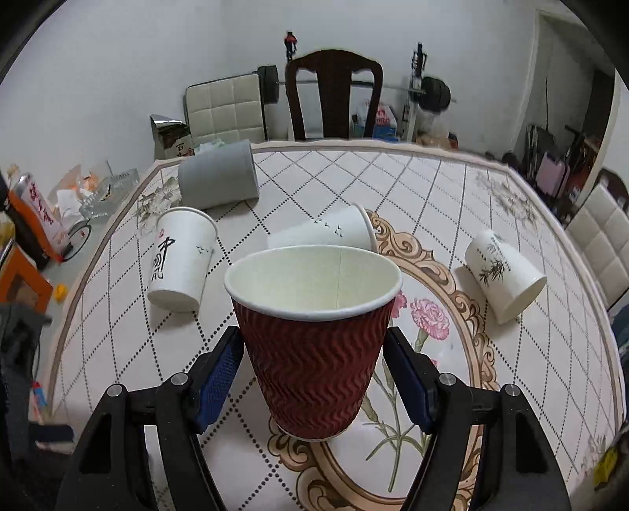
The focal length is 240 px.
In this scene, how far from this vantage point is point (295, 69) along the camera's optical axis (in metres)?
0.744

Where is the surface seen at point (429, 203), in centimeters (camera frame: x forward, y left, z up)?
(32.9, -17.7, 9.7)

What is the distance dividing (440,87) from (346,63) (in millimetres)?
1082

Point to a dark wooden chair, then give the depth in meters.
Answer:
(333, 94), 0.847 meters

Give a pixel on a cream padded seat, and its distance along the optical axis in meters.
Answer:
(224,109), 0.953 meters

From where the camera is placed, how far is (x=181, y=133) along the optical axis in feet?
2.381

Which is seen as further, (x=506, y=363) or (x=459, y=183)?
(x=459, y=183)

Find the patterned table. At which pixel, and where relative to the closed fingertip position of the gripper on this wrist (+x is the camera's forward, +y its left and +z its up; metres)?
(451, 177), offset (0.256, -0.264, 0.208)

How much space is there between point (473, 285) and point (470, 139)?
271.5 centimetres

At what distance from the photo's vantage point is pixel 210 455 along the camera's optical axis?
13.9cm

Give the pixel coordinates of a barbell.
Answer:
(354, 83)

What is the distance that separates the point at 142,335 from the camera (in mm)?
204

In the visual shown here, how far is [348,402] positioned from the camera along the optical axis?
101 mm

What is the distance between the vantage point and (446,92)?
127.1 cm

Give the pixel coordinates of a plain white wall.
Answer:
[118,59]

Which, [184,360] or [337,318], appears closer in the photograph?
[337,318]

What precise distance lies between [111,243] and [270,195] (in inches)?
10.91

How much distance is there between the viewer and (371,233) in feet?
0.636

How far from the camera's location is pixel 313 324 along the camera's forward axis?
0.073 metres

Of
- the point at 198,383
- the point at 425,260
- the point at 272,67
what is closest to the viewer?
the point at 198,383

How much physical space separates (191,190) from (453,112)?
258.6 centimetres

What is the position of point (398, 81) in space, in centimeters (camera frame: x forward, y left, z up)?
(157.1, -75.0, 162.7)
